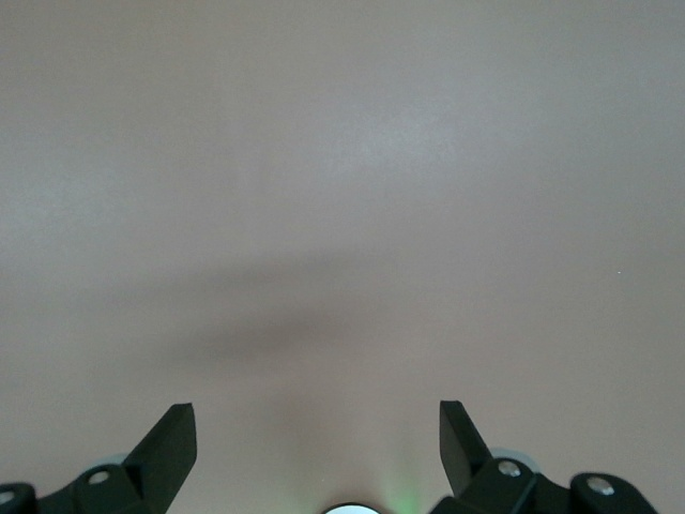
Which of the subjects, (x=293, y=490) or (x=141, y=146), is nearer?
(x=141, y=146)

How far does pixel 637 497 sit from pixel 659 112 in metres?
0.698

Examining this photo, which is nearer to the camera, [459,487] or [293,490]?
[459,487]

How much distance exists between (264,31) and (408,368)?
559mm

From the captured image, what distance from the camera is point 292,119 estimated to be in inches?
24.12

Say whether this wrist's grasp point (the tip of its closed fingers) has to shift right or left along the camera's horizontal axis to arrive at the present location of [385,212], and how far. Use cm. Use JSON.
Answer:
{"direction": "right", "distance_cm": 7.3}

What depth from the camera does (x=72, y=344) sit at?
67.8cm

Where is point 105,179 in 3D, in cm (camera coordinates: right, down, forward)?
(-36.8, -12.2, 63.1)

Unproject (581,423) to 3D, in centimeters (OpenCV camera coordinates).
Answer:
(39.8, 27.7, 69.1)

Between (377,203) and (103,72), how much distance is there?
44.9 cm

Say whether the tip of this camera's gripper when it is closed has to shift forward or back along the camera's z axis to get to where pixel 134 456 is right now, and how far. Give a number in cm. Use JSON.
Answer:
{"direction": "back", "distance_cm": 4.7}

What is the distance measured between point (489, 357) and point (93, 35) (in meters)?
0.775

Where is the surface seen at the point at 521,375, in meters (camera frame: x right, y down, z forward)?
(0.290, 0.192, 0.677)

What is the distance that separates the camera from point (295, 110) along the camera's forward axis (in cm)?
61.0

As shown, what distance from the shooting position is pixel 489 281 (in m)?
0.651

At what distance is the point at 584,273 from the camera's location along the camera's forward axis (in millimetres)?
646

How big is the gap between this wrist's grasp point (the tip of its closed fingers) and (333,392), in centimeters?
54.9

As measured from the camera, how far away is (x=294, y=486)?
720 mm

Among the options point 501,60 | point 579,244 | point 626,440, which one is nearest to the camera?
point 501,60

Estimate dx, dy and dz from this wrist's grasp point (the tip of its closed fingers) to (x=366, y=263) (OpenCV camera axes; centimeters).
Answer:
(4.4, -5.1, 48.6)

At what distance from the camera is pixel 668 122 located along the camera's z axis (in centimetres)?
60.5

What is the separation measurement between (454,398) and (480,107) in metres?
0.462

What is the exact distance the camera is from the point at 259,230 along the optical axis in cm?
64.3

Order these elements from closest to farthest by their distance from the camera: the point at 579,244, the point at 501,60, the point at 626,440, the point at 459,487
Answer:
the point at 459,487 < the point at 501,60 < the point at 579,244 < the point at 626,440

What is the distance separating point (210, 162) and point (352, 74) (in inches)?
9.78

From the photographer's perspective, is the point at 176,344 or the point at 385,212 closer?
the point at 385,212

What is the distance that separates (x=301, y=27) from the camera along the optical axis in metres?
0.589
